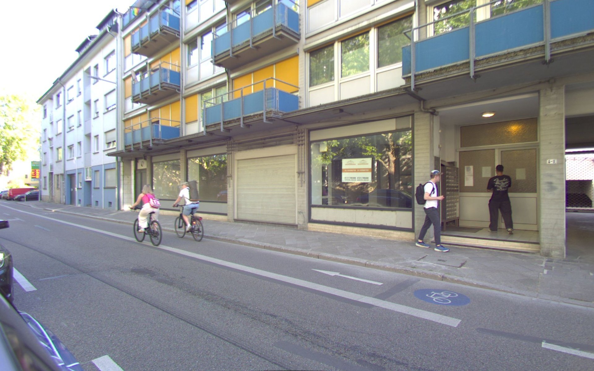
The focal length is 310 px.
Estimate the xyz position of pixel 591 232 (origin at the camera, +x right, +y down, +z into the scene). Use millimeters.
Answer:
(8699, 1347, 8988)

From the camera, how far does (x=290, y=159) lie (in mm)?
11008

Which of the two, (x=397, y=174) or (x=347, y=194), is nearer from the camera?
(x=397, y=174)

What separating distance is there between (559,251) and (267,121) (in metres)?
7.78

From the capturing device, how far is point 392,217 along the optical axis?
336 inches

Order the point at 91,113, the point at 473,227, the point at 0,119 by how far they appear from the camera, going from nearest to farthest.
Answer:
the point at 473,227
the point at 91,113
the point at 0,119

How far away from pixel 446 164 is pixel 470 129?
55.1 inches

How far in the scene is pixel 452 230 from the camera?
8.58 metres

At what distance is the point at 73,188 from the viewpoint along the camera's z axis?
30627 mm

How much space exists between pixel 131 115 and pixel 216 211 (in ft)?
36.6

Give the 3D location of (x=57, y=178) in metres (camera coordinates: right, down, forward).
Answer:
(-25.96, -0.61, 34.09)

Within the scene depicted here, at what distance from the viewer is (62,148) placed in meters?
32.1

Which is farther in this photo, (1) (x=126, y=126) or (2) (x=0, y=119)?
(2) (x=0, y=119)

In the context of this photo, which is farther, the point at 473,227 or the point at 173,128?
the point at 173,128

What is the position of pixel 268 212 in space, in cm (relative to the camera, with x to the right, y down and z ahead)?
(-93, 104, 1177)

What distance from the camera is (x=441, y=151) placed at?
325 inches

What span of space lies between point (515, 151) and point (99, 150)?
87.2 feet

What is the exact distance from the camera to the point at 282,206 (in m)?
11.3

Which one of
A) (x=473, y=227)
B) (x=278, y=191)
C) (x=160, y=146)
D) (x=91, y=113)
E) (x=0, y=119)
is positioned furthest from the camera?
(x=0, y=119)

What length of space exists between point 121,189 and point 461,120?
20.8 m

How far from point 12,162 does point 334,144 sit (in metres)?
95.7

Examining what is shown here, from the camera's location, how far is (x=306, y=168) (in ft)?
34.1

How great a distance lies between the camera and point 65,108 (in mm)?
31496
